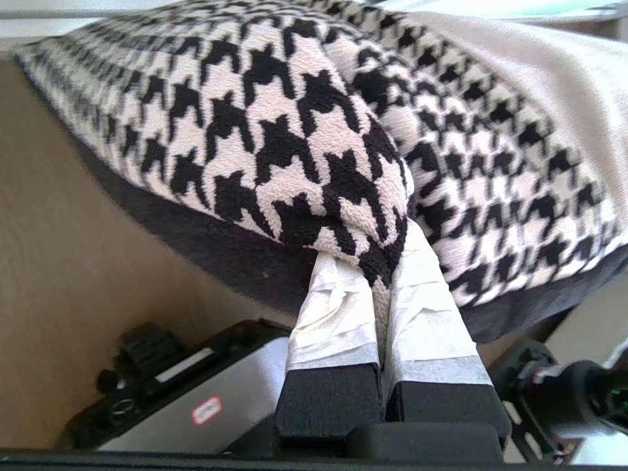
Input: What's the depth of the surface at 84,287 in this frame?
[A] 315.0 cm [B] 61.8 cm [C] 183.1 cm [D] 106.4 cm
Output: B
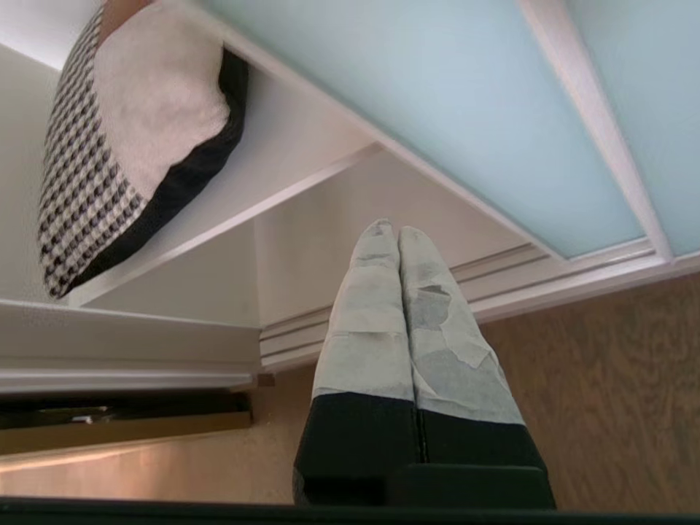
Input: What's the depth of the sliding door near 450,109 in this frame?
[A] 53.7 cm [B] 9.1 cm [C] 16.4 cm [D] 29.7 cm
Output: D
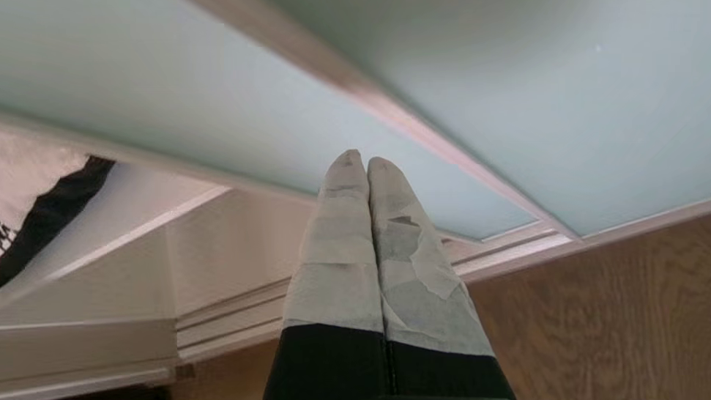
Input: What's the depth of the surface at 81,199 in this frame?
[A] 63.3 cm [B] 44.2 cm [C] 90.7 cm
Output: B
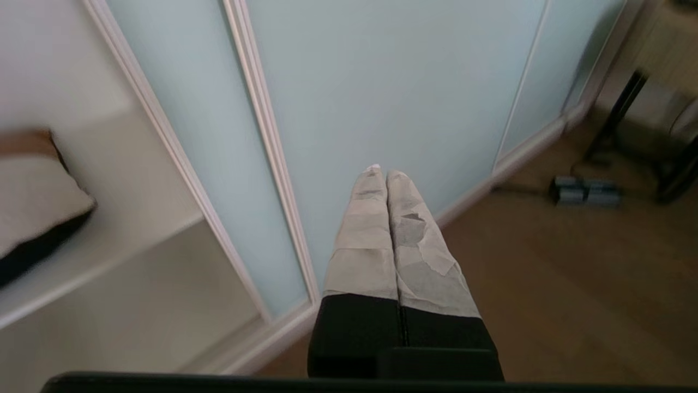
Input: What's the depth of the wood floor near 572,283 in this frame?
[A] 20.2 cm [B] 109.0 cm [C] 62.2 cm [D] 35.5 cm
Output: B
